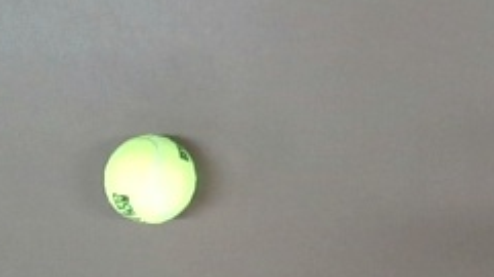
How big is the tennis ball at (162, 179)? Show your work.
True size ~ 6.7 cm
Edge pixels: (105, 179), (195, 179)
Size in the image = 195 - 105 = 90 px
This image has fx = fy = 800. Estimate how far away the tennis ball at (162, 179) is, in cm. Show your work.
Distance = focal length * true size / size in the image = 800 * 6.7 / 90 = 59.6 cm
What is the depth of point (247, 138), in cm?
64.4
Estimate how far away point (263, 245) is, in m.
0.654
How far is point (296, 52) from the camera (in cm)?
63.7
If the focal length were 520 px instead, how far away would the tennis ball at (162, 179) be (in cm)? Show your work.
Distance = focal length * true size / size in the image = 520 * 6.7 / 90 = 38.7 cm
